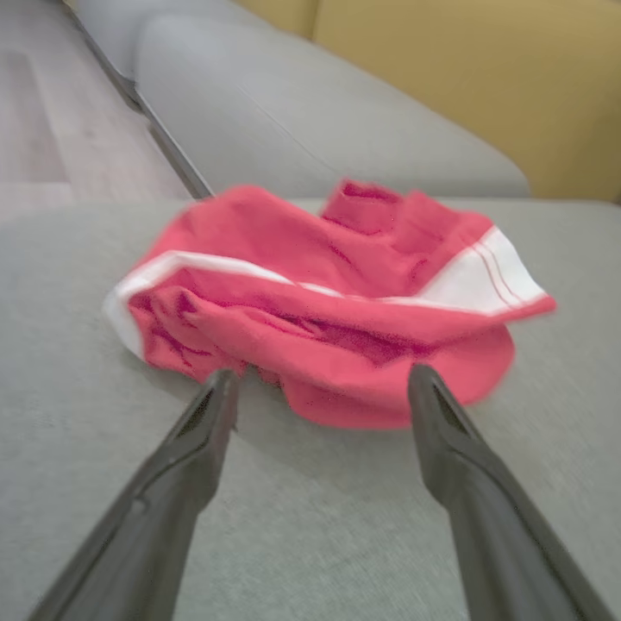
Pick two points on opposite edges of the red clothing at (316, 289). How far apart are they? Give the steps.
True span ≈ 20.3 cm
Edges: (160, 235), (512, 357)
Apparent span = √((512 − 160)² + (357 − 235)²) = 373 px
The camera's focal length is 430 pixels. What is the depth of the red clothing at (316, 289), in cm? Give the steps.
Depth = focal length × true span ÷ apparent span = 430 × 20.3 ÷ 373 = 23.4 cm
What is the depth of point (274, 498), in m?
0.200
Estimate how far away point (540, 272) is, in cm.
49.4
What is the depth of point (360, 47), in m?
1.352
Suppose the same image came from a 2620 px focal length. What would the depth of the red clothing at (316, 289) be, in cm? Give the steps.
Depth = focal length × true span ÷ apparent span = 2620 × 20.3 ÷ 373 = 142.6 cm
